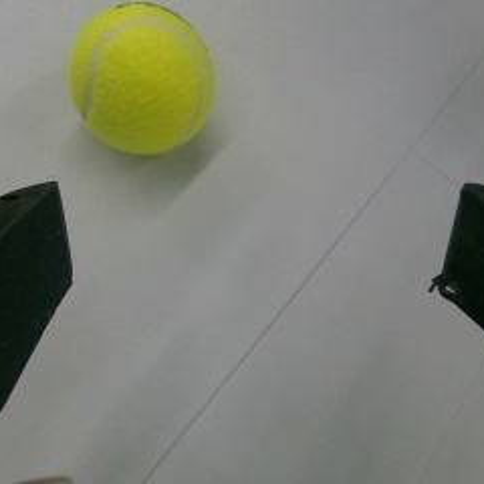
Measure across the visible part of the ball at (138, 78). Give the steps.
Physical span ≈ 6.4 cm
Edges: (67, 78), (214, 78)
Span in pixels = 214 − 67 = 147 px
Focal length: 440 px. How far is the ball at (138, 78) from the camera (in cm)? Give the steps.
Distance from the camera = focal length × physical span ÷ span in pixels = 440 × 6.4 ÷ 147 = 19.2 cm
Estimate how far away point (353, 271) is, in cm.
22.2
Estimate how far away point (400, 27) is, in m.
0.29
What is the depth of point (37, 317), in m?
0.09
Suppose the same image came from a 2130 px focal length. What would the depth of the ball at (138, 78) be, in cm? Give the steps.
Distance from the camera = focal length × physical span ÷ span in pixels = 2130 × 6.4 ÷ 147 = 92.7 cm
